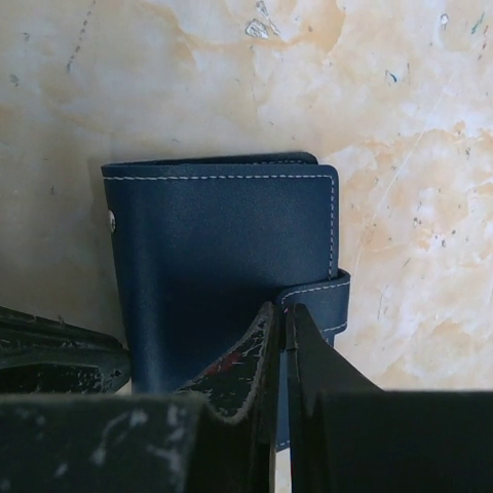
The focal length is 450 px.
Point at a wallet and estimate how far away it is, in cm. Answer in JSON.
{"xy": [225, 221], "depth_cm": 13.8}
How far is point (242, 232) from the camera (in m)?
0.14
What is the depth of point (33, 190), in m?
0.13
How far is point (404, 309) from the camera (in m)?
0.20
